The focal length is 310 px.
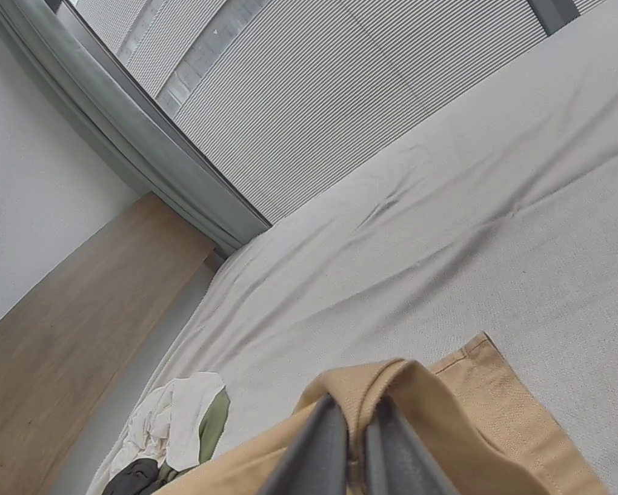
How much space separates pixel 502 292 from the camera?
0.249 metres

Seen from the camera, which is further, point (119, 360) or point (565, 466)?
point (119, 360)

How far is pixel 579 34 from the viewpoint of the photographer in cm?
46.3

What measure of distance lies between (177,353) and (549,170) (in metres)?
1.015

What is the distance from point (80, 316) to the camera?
91.8cm

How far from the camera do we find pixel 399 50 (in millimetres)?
879

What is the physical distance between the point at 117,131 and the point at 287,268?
1008mm

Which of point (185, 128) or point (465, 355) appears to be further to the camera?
point (185, 128)

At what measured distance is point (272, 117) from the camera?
1138mm

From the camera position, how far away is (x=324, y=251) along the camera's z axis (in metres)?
0.648

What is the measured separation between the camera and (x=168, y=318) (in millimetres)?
1192

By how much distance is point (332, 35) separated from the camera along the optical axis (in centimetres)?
91.5

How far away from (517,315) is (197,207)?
50.85 inches

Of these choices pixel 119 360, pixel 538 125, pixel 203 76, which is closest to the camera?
pixel 538 125

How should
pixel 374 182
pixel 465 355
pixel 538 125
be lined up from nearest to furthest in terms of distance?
1. pixel 465 355
2. pixel 538 125
3. pixel 374 182

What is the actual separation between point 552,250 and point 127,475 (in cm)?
70.2

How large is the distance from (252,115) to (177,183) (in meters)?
0.420

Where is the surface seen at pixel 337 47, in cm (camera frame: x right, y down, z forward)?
(8.1, -67.0, 93.3)

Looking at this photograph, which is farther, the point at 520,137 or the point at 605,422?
the point at 520,137

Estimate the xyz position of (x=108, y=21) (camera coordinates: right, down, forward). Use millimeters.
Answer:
(-934, -975, 1086)

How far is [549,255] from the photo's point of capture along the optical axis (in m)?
0.230

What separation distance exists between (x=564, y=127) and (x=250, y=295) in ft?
2.440

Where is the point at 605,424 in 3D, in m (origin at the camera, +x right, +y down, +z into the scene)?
(0.165, 0.107, 0.117)
